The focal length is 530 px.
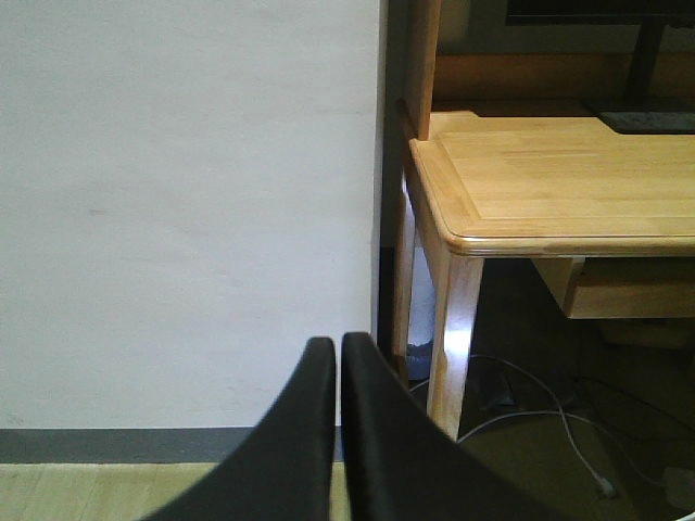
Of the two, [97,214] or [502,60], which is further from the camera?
[502,60]

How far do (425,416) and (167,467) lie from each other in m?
1.21

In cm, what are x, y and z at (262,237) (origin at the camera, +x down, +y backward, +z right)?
(-0.1, -89.4, -12.3)

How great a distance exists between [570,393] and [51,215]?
122.5 cm

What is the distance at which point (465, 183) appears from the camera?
0.68 metres

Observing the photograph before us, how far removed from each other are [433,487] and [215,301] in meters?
0.93

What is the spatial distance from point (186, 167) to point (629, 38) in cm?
81.6

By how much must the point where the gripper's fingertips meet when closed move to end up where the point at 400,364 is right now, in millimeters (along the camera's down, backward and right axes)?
(273, -1171, 152)

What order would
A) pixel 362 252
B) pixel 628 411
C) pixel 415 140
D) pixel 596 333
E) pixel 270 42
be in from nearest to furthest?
pixel 270 42
pixel 415 140
pixel 362 252
pixel 628 411
pixel 596 333

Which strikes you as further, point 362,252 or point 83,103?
point 362,252

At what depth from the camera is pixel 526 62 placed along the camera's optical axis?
38.10 inches

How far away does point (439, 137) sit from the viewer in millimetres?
827

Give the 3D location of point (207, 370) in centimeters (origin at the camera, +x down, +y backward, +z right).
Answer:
(25.7, -104.3, -24.8)

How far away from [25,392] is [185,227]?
0.52 m

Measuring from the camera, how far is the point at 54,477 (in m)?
1.12

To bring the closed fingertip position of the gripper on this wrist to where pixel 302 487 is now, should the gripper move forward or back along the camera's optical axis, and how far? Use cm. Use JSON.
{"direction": "back", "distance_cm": 5.6}

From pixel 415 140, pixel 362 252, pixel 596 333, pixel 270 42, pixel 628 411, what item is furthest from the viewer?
pixel 596 333

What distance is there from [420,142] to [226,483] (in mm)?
780

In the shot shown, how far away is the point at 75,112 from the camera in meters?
0.78

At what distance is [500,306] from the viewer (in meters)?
1.66

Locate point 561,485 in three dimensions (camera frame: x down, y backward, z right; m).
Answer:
(0.521, -1.139, 0.473)

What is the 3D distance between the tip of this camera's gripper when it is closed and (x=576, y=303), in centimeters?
56.3

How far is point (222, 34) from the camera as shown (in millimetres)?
733

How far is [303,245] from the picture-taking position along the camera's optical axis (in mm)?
904

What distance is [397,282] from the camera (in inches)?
46.85

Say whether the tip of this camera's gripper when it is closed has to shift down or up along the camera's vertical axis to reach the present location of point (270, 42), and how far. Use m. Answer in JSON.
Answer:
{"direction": "up", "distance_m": 0.297}

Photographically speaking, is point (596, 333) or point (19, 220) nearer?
point (19, 220)
